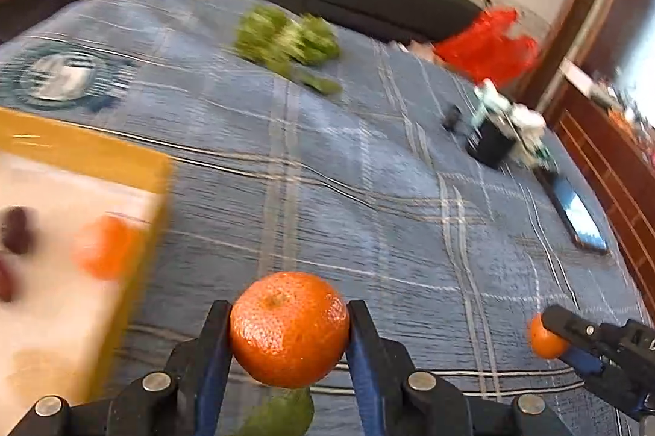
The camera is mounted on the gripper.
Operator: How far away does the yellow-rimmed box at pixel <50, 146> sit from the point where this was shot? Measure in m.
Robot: 0.213m
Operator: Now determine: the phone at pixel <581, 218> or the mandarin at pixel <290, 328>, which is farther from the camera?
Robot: The phone
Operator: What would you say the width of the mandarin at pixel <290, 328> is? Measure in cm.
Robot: 3.4cm
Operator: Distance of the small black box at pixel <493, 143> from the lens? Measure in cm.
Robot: 39.6cm
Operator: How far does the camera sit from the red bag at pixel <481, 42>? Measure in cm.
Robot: 100.1cm
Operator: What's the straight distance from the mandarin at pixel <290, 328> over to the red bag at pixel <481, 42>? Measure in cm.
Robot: 124.8cm
